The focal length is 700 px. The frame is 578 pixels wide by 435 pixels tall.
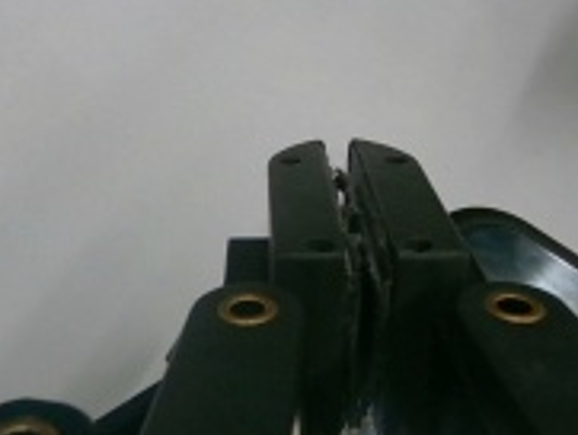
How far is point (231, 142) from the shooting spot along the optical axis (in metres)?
0.241

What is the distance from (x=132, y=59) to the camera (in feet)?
0.816

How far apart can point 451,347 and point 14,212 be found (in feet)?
0.544

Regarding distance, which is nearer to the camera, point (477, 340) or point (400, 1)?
point (477, 340)

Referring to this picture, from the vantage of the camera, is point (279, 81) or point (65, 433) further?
point (279, 81)

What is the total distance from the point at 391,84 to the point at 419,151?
33 mm

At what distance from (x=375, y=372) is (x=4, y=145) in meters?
0.169

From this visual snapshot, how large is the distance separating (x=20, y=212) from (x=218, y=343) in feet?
0.512

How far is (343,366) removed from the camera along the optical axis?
8.5 centimetres

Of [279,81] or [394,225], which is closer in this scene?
[394,225]

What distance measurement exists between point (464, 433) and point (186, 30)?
0.217 meters

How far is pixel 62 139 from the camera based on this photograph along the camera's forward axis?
0.224 m

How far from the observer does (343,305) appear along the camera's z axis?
3.30 inches

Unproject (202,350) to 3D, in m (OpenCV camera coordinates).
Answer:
(-0.009, 0.013, 0.070)

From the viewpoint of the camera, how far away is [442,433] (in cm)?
8.4

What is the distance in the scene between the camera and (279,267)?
8.3 centimetres

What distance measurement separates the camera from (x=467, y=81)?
28.9 cm

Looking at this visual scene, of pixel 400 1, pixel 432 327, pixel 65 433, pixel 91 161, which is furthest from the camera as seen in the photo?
pixel 400 1

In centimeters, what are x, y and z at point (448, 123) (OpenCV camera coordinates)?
(6.3, -3.7, 27.4)

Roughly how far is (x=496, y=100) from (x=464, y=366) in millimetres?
234

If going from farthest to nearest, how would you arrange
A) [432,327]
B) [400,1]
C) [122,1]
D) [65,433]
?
[400,1]
[122,1]
[432,327]
[65,433]

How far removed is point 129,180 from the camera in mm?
223

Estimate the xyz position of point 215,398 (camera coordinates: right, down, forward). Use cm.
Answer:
(-0.7, 1.6, 6.3)
